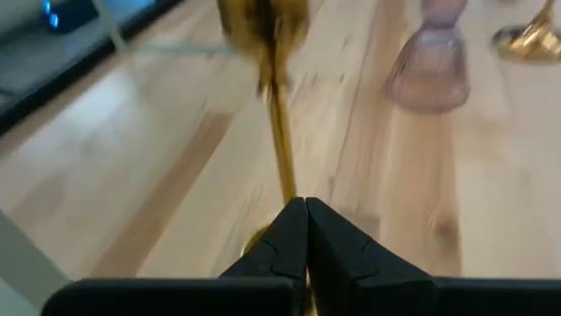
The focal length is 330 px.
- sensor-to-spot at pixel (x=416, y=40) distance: 0.26 m
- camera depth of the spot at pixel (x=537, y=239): 0.18 m
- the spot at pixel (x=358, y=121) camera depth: 0.27 m
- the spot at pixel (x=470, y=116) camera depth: 0.26 m
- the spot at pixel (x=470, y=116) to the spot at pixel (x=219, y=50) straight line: 0.28 m
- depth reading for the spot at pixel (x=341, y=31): 0.40 m
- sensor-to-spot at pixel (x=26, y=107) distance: 0.35 m
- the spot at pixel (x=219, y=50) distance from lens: 0.40 m
